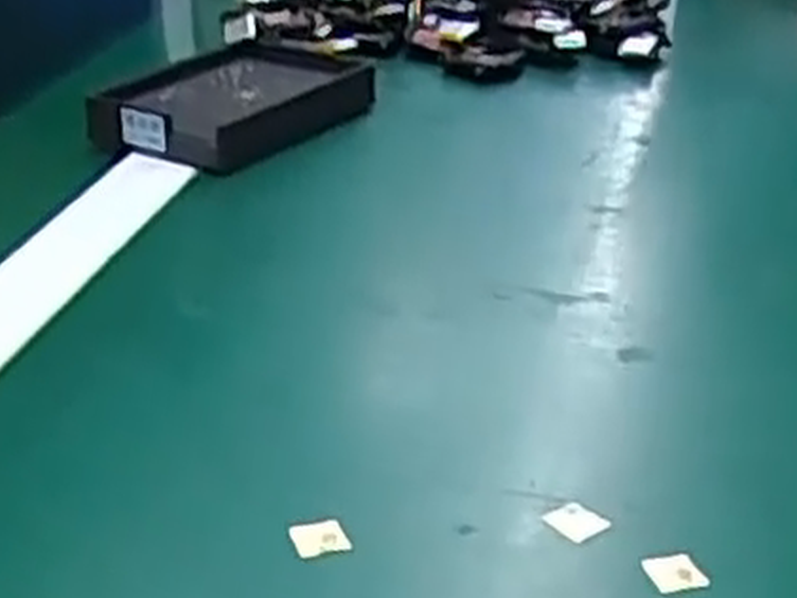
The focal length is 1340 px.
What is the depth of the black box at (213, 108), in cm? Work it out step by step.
Endpoints: (103, 153), (366, 61)
Actual span ≈ 14.9 cm
Apparent span = √((366 - 103)² + (153 - 61)²) = 279 px
Depth = focal length × actual span / apparent span = 1340 × 14.9 / 279 = 71.6 cm
